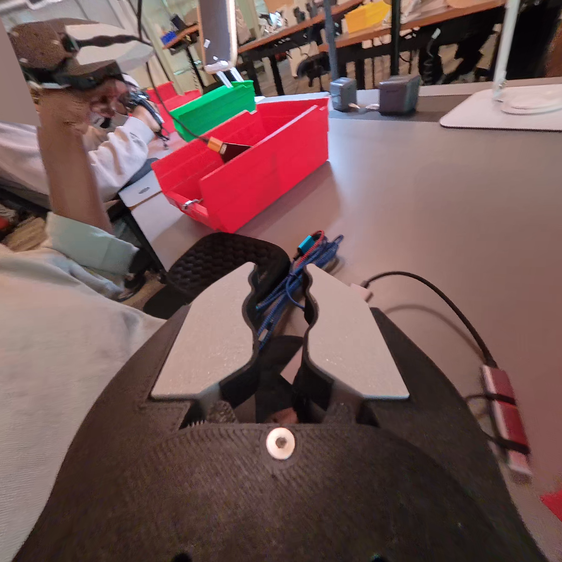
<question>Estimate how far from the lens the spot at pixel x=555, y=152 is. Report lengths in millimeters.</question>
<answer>307 mm</answer>
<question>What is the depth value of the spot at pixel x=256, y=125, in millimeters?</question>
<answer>544 mm</answer>
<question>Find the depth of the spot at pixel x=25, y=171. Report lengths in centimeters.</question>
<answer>65.3 cm</answer>
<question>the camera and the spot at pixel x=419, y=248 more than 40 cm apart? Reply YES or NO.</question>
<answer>NO</answer>
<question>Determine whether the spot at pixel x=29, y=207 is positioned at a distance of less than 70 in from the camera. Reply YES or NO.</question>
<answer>YES</answer>
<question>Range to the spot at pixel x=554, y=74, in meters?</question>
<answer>1.732 m</answer>
